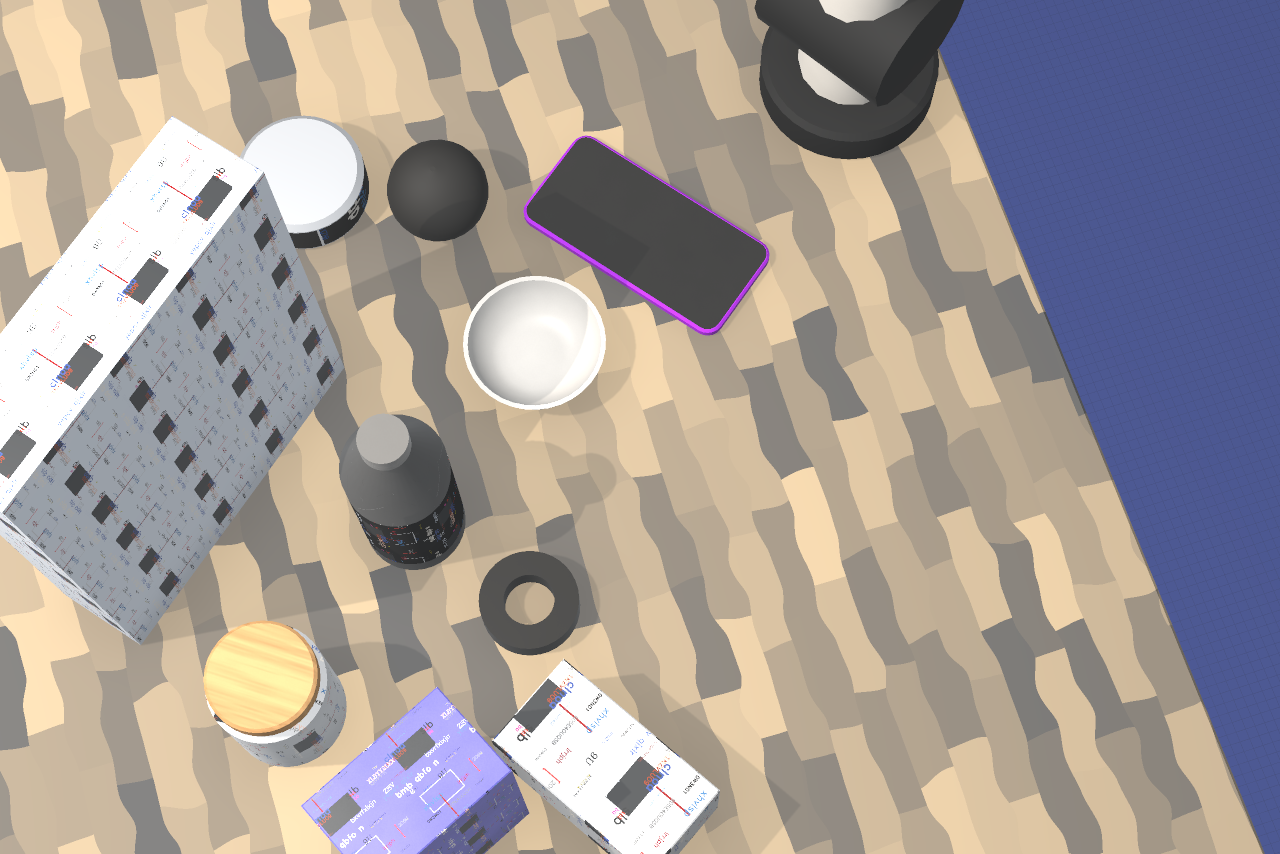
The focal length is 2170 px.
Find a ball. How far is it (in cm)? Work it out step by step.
Location: (437, 190)
Edges: (387, 190), (488, 190)
Apparent span = 488 - 387 = 101 px
True span: about 6.5 cm
Depth = focal length * true span / apparent span = 2170 * 6.5 / 101 = 139.7 cm
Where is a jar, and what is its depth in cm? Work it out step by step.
Location: (274, 693)
Edges: (232, 736), (318, 649)
Apparent span = sqrt((318 - 232)^2 + (736 - 649)^2) = 122 px
True span: about 6.9 cm
Depth = focal length * true span / apparent span = 2170 * 6.9 / 122 = 122.7 cm
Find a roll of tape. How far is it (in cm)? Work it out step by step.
Location: (520, 574)
Edges: (529, 551), (529, 654)
Apparent span = 654 - 551 = 103 px
True span: about 6.5 cm
Depth = focal length * true span / apparent span = 2170 * 6.5 / 103 = 136.9 cm
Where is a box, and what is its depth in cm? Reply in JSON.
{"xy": [156, 379], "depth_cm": 116.3}
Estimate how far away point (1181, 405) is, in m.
2.17
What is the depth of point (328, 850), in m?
1.33
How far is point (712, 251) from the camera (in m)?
1.44
